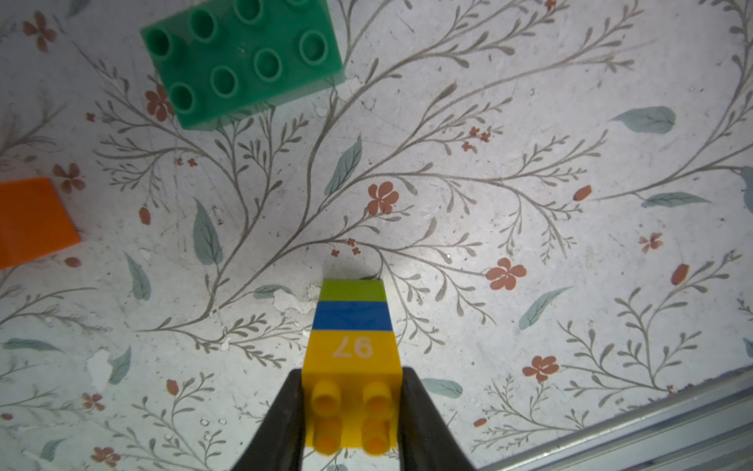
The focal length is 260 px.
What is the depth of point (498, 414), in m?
0.160
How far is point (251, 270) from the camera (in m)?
0.132
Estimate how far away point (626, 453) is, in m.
0.167
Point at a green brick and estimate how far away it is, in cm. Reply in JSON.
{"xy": [239, 54], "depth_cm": 8.4}
